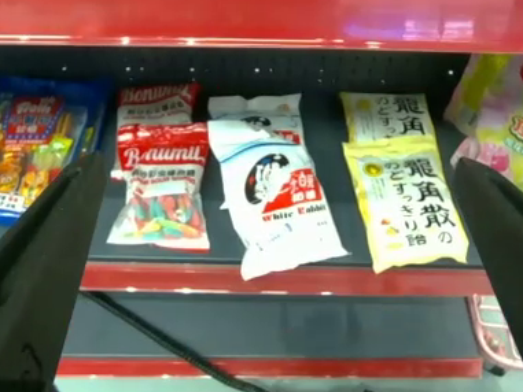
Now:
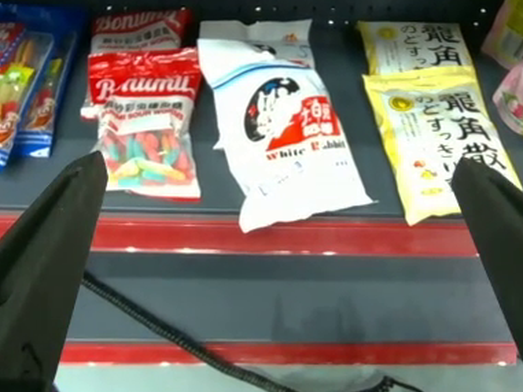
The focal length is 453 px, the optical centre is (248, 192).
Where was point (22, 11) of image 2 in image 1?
[60, 86]
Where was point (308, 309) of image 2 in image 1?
[299, 328]
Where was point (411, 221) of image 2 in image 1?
[377, 270]
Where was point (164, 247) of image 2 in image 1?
[182, 287]
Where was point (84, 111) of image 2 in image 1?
[113, 174]
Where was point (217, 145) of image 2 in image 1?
[223, 206]
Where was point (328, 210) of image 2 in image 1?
[311, 261]
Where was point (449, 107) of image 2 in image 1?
[411, 173]
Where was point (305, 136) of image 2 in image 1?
[293, 202]
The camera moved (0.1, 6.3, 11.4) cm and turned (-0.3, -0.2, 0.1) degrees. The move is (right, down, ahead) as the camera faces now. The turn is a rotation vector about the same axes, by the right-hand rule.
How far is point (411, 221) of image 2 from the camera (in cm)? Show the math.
In image 1: (377, 270)
Lens distortion: small
With the camera's turn undone = (377, 270) rotated by (0.3, 0.2, -0.1) degrees = (379, 267)
Disparity in y = 267 − 221 = 46 px
Pixels from centre = 267 − 192 = 75 px
Depth = (focal length × move down − pixels from centre × move ahead) ÷ disparity = (453 × 6.3 − 75 × 11.4) ÷ 46 = (2853.9 − 855) ÷ 46 = 1998.9 ÷ 46 = 43.5 cm
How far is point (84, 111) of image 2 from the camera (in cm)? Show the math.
In image 1: (113, 174)
Lens distortion: small
With the camera's turn undone = (113, 174) rotated by (0.3, 0.2, -0.1) degrees = (115, 172)
Disparity in y = 172 − 111 = 61 px
Pixels from centre = 172 − 192 = -20 px
Depth = (focal length × move down − pixels from centre × move ahead) ÷ disparity = (453 × 6.3 − (-20) × 11.4) ÷ 61 = (2853.9 − (-228)) ÷ 61 = 3081.9 ÷ 61 = 50.5 cm
